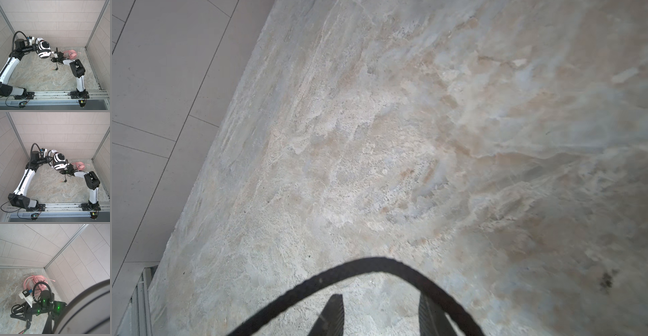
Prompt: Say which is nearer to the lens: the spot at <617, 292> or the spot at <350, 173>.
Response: spot at <617, 292>

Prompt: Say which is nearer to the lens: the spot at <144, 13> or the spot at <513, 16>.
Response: spot at <513, 16>

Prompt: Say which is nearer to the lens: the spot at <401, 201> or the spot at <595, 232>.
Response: spot at <595, 232>

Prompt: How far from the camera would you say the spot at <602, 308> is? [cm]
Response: 10.4

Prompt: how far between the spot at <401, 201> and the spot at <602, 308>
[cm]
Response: 12.3

